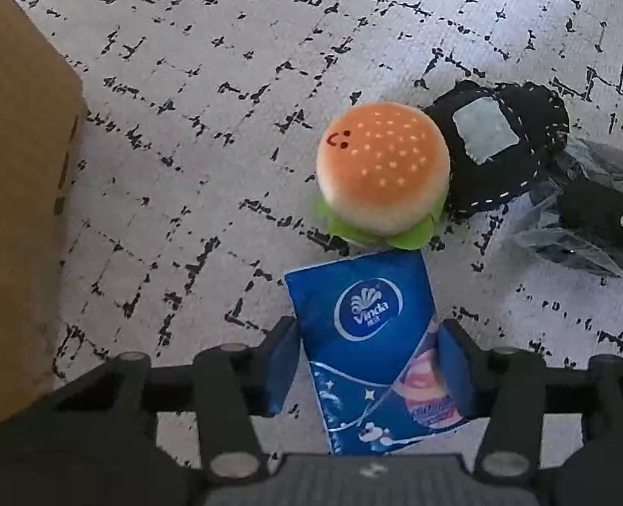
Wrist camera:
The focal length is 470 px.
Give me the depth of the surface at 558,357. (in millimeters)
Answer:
174 millimeters
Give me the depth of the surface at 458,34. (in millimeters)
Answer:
208 millimeters
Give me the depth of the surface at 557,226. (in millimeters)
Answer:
158 millimeters
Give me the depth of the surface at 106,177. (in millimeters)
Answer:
197 millimeters
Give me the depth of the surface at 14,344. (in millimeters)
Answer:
143 millimeters
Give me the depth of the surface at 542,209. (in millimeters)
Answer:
169 millimeters
